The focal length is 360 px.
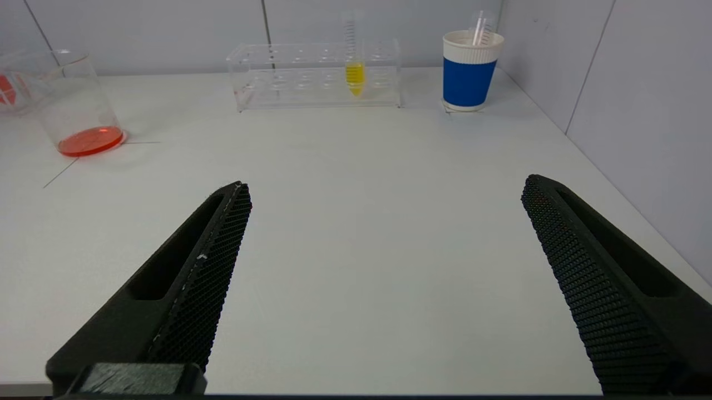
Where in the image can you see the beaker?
(78, 105)

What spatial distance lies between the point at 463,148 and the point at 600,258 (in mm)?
354

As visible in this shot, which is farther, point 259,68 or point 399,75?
point 259,68

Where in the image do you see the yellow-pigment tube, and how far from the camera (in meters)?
(354, 69), 0.498 meters

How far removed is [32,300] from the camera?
0.262m

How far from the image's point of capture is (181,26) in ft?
2.063

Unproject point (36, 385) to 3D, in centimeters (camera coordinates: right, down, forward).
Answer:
(-18.8, 10.5, 21.0)

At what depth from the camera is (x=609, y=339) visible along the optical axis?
0.258ft

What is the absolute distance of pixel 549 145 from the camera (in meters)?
0.422

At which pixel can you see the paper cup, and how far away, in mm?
[469,69], 459 mm

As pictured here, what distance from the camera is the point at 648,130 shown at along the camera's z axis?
31.2 centimetres

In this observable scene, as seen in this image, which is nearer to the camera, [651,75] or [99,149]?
[651,75]

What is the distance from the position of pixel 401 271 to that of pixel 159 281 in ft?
0.686

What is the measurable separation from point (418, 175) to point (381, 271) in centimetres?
13.8

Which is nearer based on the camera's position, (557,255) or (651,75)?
(557,255)

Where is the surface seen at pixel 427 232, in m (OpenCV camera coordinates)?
(0.058, 0.023, 0.309)

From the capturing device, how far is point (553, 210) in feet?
0.337

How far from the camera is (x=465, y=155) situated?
40.8 centimetres

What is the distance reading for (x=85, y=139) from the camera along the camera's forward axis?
422mm

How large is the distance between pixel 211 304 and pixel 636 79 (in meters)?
0.395
